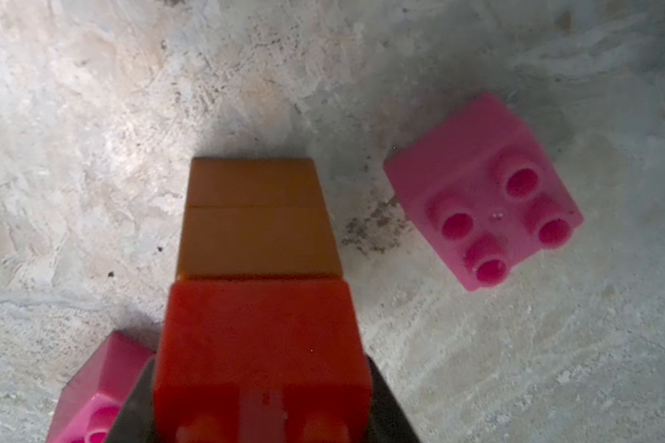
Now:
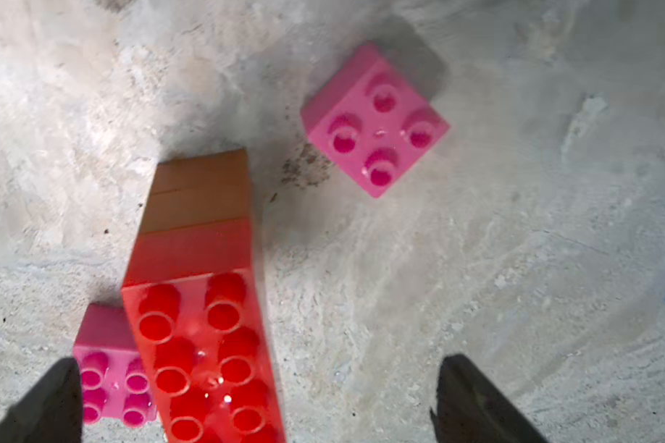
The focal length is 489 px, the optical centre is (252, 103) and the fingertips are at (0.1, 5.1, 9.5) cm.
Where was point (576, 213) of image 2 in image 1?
out of view
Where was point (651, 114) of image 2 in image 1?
out of view
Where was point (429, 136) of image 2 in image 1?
[562, 233]
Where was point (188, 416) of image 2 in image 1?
out of view
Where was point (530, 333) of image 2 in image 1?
[580, 432]
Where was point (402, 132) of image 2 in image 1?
[528, 221]
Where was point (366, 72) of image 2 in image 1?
[497, 140]
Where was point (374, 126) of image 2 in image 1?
[490, 206]
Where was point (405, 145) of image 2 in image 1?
[529, 238]
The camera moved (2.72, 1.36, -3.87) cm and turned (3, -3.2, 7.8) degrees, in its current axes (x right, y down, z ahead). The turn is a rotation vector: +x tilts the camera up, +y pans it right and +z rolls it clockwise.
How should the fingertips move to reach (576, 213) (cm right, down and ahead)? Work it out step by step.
Same point in image 1: out of view, so can't triangulate
Depth by eye ≈ 18.2 cm
Right of the camera ≈ 12.1 cm
Down from the camera ≈ 3.9 cm
From the fingertips = (right, down, depth) - fingertips = (12.1, 3.9, 18.2) - (0.1, 5.1, 9.5) = (12.0, -1.2, 8.7) cm
Would closing now pinch that exact spot? no
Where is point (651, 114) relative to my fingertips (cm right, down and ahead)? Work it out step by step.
Same point in image 1: out of view, so can't triangulate
Depth by eye ≈ 17.0 cm
Right of the camera = (x - centre x) · depth / focal length = (651 - 252) · 17.0 / 489 = 13.9 cm
Down from the camera = (y - centre y) · depth / focal length = (114 - 103) · 17.0 / 489 = 0.4 cm
From the fingertips = (right, down, depth) - fingertips = (13.9, 0.4, 17.0) - (0.1, 5.1, 9.5) = (13.8, -4.7, 7.5) cm
Would closing now pinch that exact spot? no
